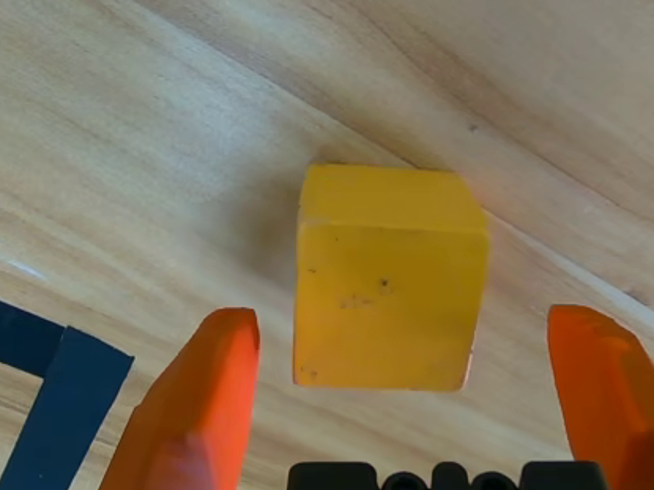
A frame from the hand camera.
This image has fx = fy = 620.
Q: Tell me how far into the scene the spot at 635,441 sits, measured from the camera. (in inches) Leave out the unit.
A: 3.9
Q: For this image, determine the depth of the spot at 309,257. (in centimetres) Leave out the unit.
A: 12.3
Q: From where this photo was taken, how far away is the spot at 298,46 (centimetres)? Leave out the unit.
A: 14.5
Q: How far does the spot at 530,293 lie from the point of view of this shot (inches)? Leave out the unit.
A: 6.7
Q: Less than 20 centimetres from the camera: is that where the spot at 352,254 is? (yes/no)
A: yes
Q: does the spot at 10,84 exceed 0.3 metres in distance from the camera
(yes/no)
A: no
